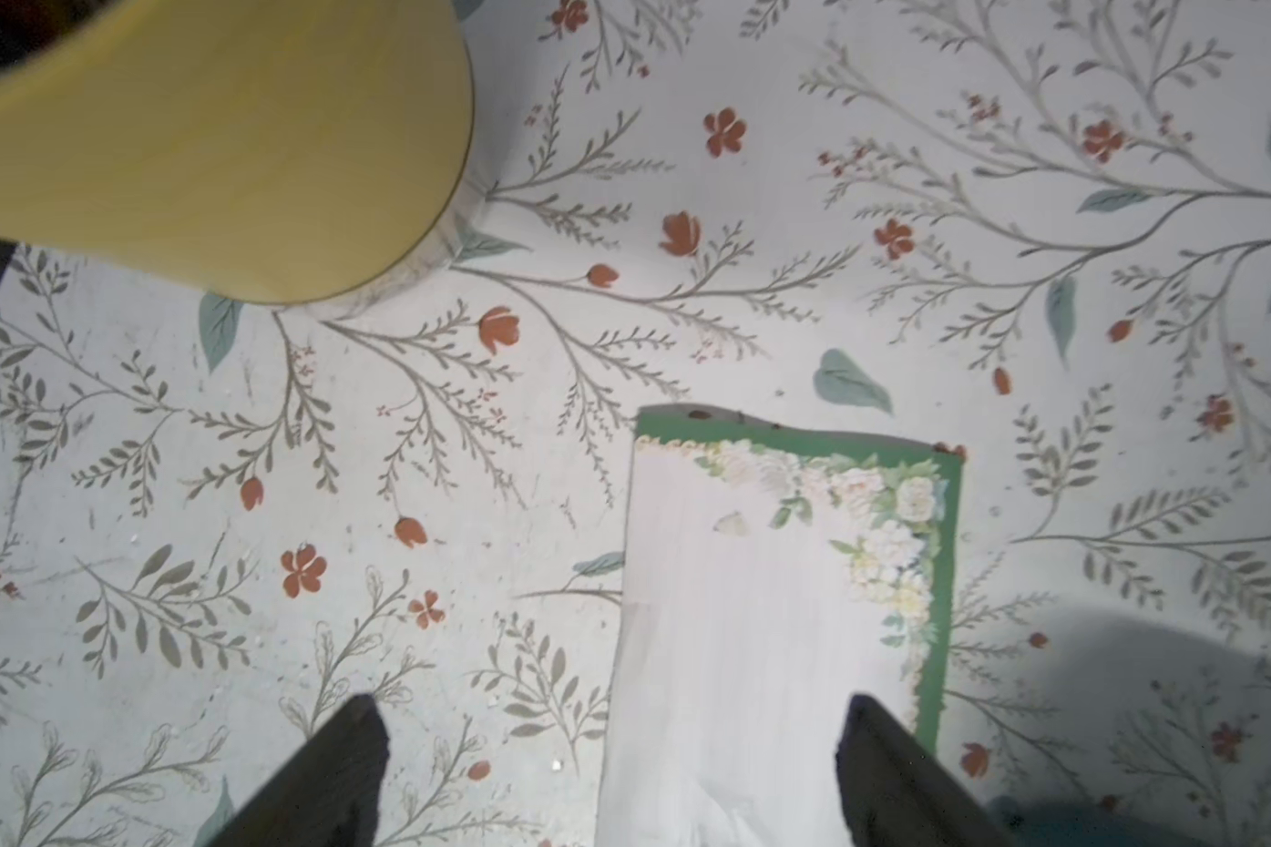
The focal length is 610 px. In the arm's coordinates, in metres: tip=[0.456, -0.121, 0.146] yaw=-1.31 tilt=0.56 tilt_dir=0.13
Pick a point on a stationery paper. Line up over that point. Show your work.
Stationery paper: at (787, 586)
Where the gripper would land: (580, 560)
Offset right in the image ≈ 0.074 m
Offset up in the image ≈ -0.009 m
Image right, in the arm's axes = (cos(yaw), sin(yaw)) = (cos(-1.31), sin(-1.31)) = (0.258, -0.966)
Image up, in the arm's axes = (-sin(yaw), cos(yaw)) = (0.966, 0.258)
Move = offset right × image right + offset up × image up = 0.074 × (0.258, -0.966) + (-0.009) × (0.966, 0.258) = (0.010, -0.074) m
Goal = tip + move = (0.456, -0.121) + (0.010, -0.074) = (0.466, -0.195) m
Length of the move = √(0.010² + (-0.074)²) = 0.075 m
Lined up before the move (within 0.02 m)? 0.075 ≥ 0.02, so no
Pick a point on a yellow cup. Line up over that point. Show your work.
Yellow cup: at (229, 141)
Where the gripper would land: (580, 560)
Offset right in the image ≈ -0.057 m
Offset up in the image ≈ 0.084 m
Image right, in the arm's axes = (cos(yaw), sin(yaw)) = (cos(-1.31), sin(-1.31)) = (0.258, -0.966)
Image up, in the arm's axes = (-sin(yaw), cos(yaw)) = (0.966, 0.258)
Move = offset right × image right + offset up × image up = -0.057 × (0.258, -0.966) + 0.084 × (0.966, 0.258) = (0.066, 0.077) m
Goal = tip + move = (0.456, -0.121) + (0.066, 0.077) = (0.522, -0.044) m
Length of the move = √(0.066² + 0.077²) = 0.101 m
Lined up before the move (within 0.02 m)? 0.101 ≥ 0.02, so no
